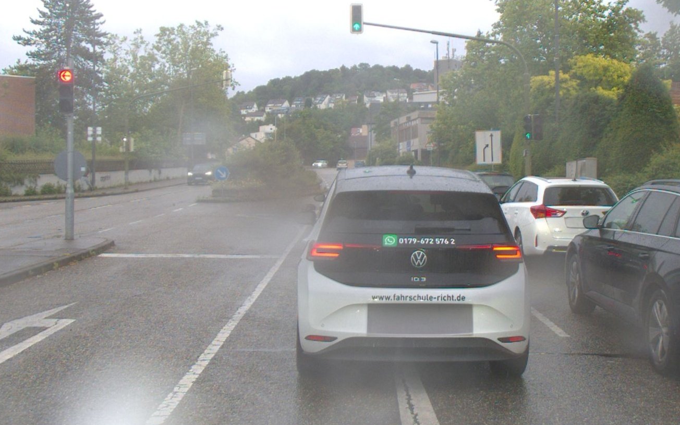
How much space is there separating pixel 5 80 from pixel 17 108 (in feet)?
8.47

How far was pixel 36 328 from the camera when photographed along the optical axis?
8228mm

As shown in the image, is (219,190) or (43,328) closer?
(43,328)

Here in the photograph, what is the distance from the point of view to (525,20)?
173 feet

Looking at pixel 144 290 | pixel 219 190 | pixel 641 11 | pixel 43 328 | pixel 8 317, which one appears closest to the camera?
pixel 43 328

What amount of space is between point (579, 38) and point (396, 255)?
164 ft

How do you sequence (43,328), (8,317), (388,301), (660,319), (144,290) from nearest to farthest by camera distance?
1. (388,301)
2. (660,319)
3. (43,328)
4. (8,317)
5. (144,290)

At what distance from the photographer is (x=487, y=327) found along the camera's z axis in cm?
581

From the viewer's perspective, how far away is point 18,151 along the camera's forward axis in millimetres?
52477

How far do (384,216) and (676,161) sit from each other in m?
17.2

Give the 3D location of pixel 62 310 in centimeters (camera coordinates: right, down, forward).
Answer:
(-302, 100, 937)

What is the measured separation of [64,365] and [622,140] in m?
22.1

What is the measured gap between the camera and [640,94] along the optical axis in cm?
2569

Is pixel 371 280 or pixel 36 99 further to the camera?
pixel 36 99

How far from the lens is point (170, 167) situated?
72395mm

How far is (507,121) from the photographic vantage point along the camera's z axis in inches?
1703

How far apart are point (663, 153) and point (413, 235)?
58.1 feet

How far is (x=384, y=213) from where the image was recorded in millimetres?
5909

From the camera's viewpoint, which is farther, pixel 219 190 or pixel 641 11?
pixel 641 11

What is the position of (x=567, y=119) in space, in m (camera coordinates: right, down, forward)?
(8.44, -3.29, 30.80)

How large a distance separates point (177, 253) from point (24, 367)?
8598 millimetres

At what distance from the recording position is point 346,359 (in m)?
5.82

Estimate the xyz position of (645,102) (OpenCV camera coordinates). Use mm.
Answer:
(9428, -3222, 25439)
